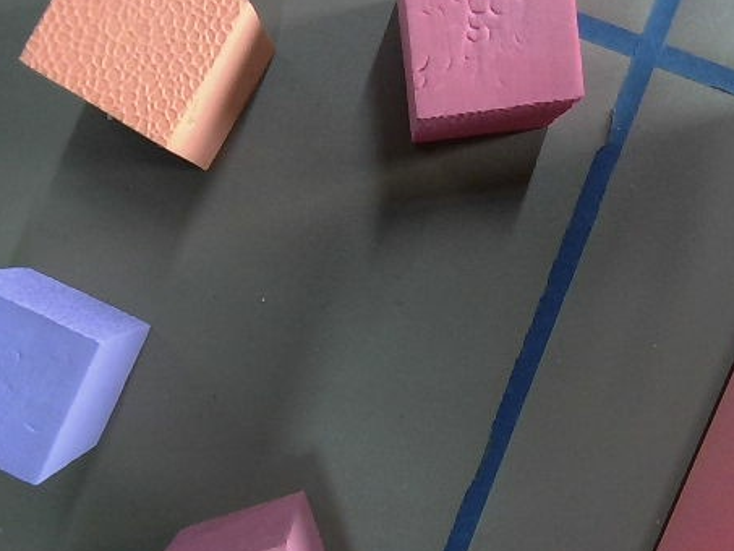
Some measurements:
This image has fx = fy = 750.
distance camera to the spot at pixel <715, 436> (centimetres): 31.6
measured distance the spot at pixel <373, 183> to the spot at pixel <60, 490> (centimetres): 19.5
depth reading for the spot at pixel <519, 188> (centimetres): 32.6
